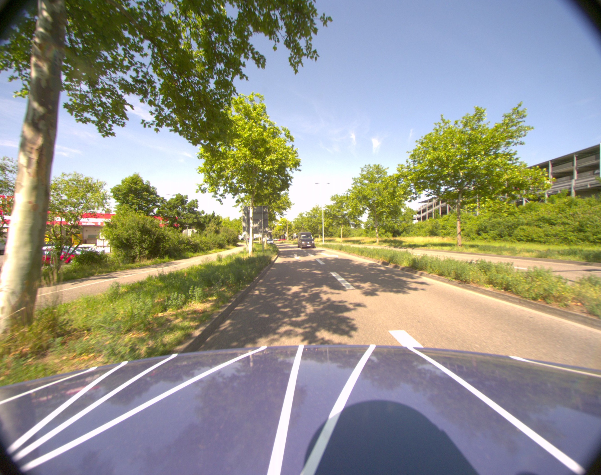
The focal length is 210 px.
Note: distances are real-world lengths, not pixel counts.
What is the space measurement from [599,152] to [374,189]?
195 feet

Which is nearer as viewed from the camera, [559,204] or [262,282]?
[262,282]

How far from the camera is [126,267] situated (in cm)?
1242

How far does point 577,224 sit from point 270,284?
3444cm

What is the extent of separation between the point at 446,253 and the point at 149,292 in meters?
19.3

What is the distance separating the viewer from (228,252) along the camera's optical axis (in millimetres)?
27675

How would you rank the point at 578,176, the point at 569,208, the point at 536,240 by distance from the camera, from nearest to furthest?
the point at 536,240 < the point at 569,208 < the point at 578,176

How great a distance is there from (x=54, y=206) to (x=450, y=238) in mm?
45226

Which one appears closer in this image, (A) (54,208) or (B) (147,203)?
(A) (54,208)

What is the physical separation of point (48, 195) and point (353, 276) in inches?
527

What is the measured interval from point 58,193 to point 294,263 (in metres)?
11.9

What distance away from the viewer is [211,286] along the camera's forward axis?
6.01 meters

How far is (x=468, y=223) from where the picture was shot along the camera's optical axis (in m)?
40.7

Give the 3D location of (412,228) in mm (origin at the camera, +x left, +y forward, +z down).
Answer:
(-30959, 58886, -3074)

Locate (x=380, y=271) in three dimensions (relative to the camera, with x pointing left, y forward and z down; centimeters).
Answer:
(-373, 993, 147)

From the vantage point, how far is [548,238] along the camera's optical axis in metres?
22.7

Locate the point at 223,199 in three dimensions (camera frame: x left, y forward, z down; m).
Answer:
(6.97, 18.72, -3.56)

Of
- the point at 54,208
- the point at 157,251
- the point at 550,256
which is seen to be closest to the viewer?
the point at 54,208

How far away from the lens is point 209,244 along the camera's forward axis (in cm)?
2795

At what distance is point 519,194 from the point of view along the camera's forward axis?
15947 millimetres

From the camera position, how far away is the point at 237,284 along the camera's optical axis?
6322mm

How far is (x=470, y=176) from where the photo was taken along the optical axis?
17.5 meters

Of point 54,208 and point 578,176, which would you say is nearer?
point 54,208
